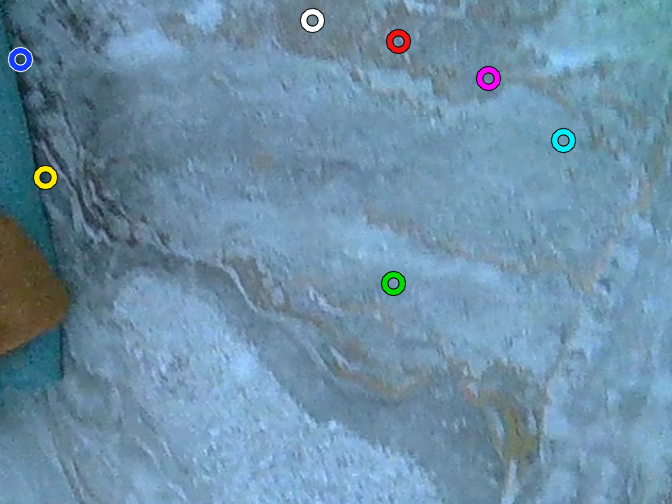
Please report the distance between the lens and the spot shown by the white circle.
25.0 centimeters.
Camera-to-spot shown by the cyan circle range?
21.3 centimeters.
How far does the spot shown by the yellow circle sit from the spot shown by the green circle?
16.4 centimeters.
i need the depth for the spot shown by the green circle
22.8 centimeters.
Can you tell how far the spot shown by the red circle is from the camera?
23.7 centimeters.
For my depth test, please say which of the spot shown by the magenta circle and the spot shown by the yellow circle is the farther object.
The spot shown by the yellow circle.
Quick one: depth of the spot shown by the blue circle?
30.6 centimeters.
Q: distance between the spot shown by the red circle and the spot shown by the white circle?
3.4 centimeters.
